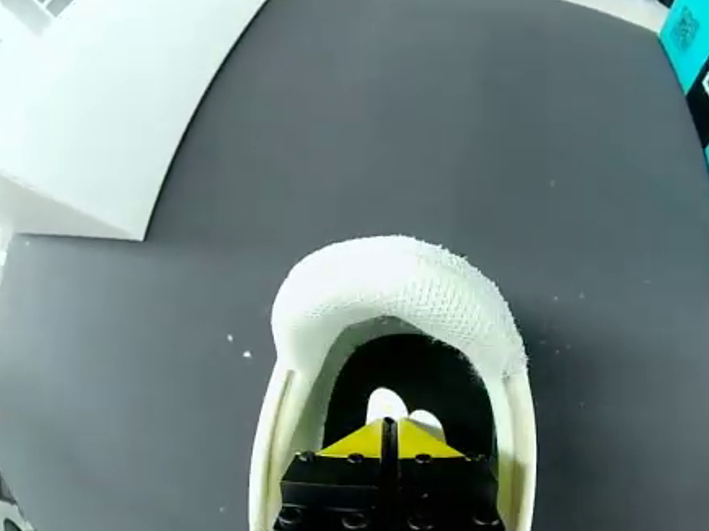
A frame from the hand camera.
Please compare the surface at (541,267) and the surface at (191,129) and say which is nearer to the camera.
the surface at (541,267)
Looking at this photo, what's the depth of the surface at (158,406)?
roughly 18.3 cm
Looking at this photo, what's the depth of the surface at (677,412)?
roughly 11.2 cm
